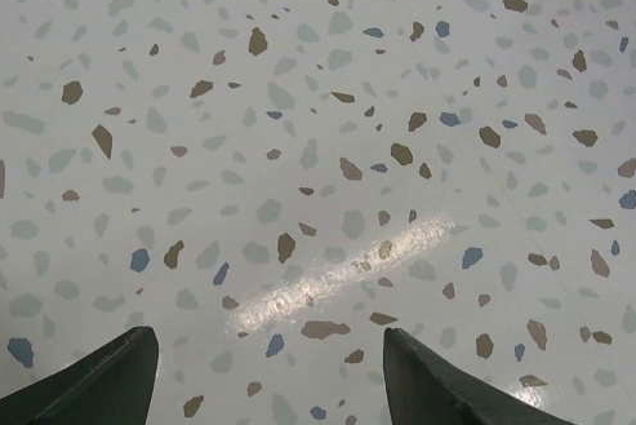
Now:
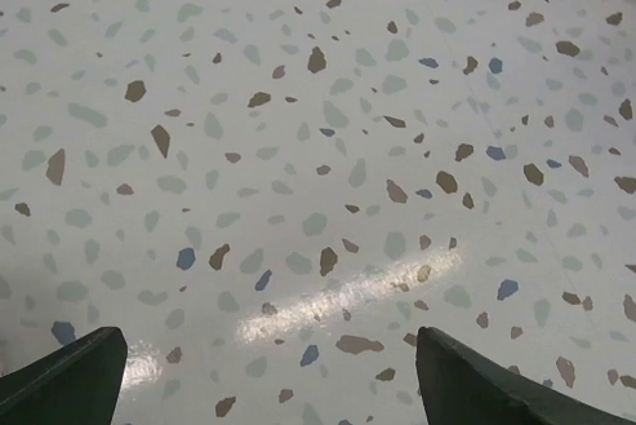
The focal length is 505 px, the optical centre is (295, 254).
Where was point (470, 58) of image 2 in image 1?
[416, 24]
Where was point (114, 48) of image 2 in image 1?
[45, 50]
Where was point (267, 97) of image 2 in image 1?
[209, 85]
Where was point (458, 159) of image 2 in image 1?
[411, 129]
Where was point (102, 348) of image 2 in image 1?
on the gripper
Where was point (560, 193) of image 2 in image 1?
[518, 153]
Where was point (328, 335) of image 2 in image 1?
[292, 322]
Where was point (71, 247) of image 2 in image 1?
[20, 260]
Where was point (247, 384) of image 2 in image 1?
[213, 381]
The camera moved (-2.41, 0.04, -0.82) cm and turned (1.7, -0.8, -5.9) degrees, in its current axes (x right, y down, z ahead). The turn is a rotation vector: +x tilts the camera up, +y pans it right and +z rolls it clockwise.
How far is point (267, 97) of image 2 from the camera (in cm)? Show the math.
In image 1: (209, 85)
Lens distortion: small
Corrected for the turn = (209, 85) rotated by (-1.7, 0.8, 5.9) degrees = (234, 94)
Disparity in x = 234 - 267 = -33 px
Pixels from centre = 234 - 295 = -61 px
Depth = (focal length * move right - pixels from centre * move ahead) / disparity = (505 * (-2.41) - (-61) * (-0.82)) / (-33) = (-1217.05 - 50.02) / (-33) = -1267.07 / (-33) = 38.4 cm
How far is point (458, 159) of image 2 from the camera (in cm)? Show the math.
In image 1: (411, 129)
Lens distortion: small
Corrected for the turn = (411, 129) rotated by (-1.7, 0.8, 5.9) degrees = (429, 157)
Disparity in x = 429 - 458 = -29 px
Pixels from centre = 429 - 295 = 134 px
Depth = (focal length * move right - pixels from centre * move ahead) / disparity = (505 * (-2.41) - 134 * (-0.82)) / (-29) = (-1217.05 - (-109.88)) / (-29) = -1107.17 / (-29) = 38.2 cm
